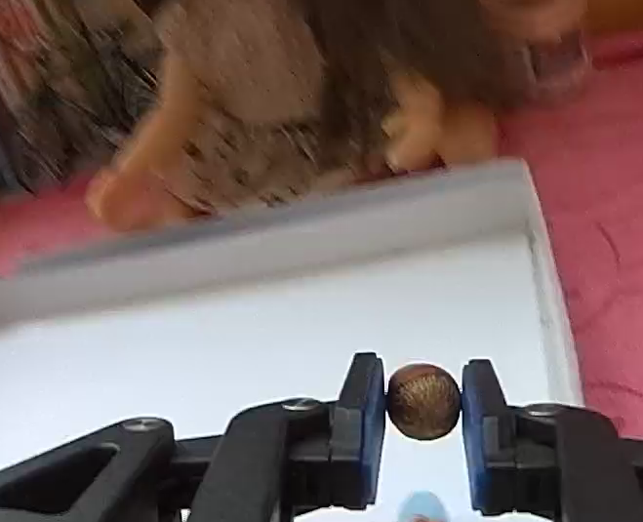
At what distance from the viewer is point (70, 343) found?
33.9 cm

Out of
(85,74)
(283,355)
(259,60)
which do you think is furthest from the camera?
(85,74)

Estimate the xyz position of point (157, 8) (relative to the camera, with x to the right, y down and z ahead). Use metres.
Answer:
(-0.092, -0.135, 0.372)

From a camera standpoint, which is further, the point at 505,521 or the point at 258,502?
the point at 505,521

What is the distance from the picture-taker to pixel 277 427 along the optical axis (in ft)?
0.30

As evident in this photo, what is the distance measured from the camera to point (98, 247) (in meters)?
0.34

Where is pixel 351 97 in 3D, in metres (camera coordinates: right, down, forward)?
(0.013, -0.077, 0.335)

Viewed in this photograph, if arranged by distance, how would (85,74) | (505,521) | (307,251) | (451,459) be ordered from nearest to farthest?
1. (505,521)
2. (451,459)
3. (307,251)
4. (85,74)

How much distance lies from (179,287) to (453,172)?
137 millimetres

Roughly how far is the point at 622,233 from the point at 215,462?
0.24 meters

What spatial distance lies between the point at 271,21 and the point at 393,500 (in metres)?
0.22

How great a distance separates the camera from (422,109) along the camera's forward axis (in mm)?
304

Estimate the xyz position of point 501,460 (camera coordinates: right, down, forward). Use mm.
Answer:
(23, 26, 91)

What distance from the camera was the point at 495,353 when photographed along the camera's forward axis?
0.822ft

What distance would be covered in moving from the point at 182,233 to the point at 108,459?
0.24m

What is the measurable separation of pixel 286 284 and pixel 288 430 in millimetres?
224

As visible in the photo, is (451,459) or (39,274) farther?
(39,274)

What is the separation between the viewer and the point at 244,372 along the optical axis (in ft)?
0.94

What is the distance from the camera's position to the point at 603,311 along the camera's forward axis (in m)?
0.25

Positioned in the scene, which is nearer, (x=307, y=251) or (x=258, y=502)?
(x=258, y=502)

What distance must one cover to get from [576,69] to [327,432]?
1.026 ft

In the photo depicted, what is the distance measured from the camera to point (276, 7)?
1.053 ft

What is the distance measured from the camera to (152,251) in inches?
12.93
